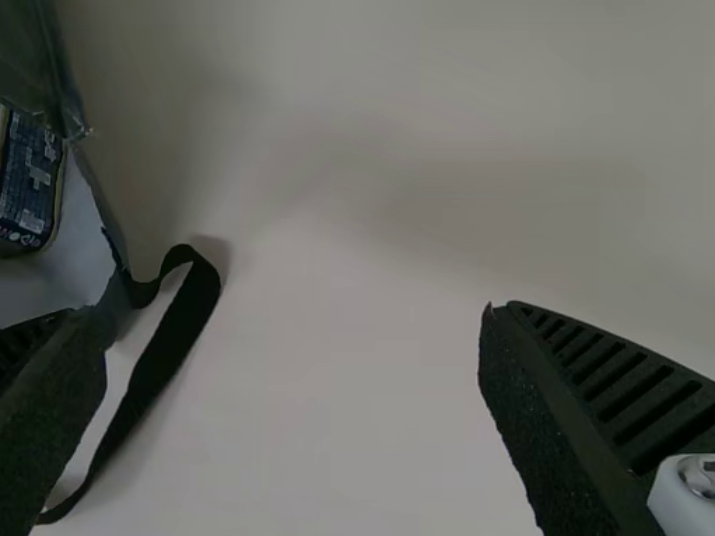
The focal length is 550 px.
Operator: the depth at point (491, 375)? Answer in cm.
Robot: around 11.0cm
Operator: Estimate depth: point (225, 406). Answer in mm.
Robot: around 257mm
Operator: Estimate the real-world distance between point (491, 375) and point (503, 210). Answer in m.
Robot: around 0.145m
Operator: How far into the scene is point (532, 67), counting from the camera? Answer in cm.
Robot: around 25.9cm
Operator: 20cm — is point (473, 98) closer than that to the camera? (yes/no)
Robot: no
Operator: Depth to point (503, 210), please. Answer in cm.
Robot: around 24.3cm
